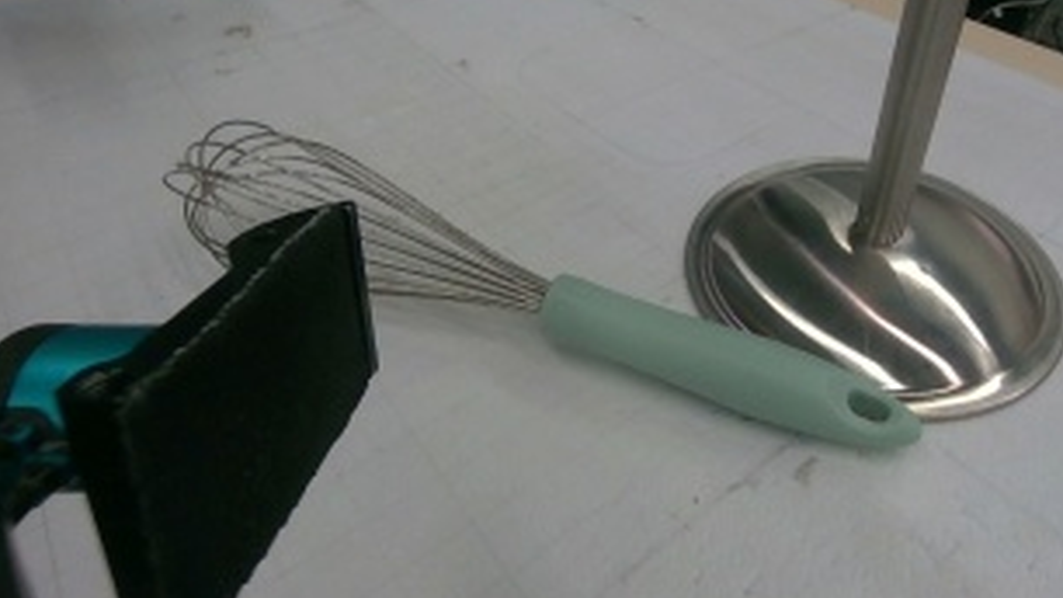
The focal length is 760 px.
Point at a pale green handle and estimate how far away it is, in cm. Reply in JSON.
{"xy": [755, 377], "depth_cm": 23.4}
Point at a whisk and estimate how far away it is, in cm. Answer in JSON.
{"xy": [255, 172], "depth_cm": 35.3}
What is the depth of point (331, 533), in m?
0.213
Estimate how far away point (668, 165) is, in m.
0.358
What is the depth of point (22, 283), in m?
0.292
